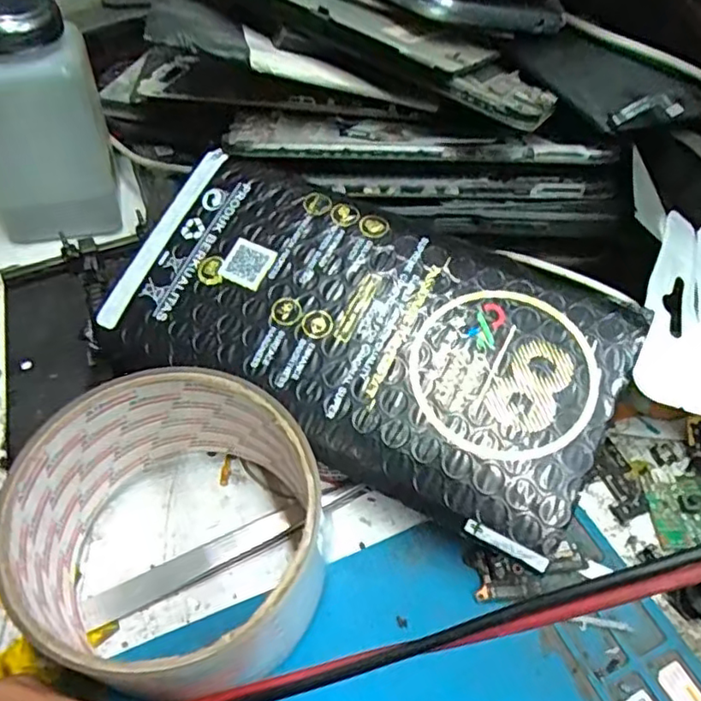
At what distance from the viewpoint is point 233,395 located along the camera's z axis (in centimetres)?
18.1

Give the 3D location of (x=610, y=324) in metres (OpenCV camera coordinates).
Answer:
(0.082, -0.008, 0.199)

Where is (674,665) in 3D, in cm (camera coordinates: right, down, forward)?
(9.7, 9.4, 18.6)

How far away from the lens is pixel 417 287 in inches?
8.18

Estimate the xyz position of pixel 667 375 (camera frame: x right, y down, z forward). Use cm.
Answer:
(10.2, 0.8, 20.5)

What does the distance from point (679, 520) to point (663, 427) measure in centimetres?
3.9

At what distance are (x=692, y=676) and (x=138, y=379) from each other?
185mm

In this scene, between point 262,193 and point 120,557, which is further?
point 262,193

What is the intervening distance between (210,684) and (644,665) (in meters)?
0.127

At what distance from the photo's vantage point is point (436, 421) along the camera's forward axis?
0.626 feet

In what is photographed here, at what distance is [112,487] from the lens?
0.205 m

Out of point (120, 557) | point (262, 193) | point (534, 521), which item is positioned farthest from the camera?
point (262, 193)

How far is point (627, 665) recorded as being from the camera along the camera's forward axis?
185 mm

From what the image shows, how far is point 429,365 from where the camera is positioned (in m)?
0.198

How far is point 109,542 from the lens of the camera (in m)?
0.204

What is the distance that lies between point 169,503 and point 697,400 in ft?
0.583

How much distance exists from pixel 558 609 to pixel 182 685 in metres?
0.098

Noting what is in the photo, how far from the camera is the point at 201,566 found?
0.194 metres

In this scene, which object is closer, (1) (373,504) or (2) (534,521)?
(2) (534,521)

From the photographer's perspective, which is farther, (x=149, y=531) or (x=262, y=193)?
(x=262, y=193)

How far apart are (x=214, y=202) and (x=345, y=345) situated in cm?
7.6

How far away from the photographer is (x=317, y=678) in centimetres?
15.2

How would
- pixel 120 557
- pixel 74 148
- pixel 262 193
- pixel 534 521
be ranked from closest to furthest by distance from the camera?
pixel 534 521, pixel 120 557, pixel 262 193, pixel 74 148
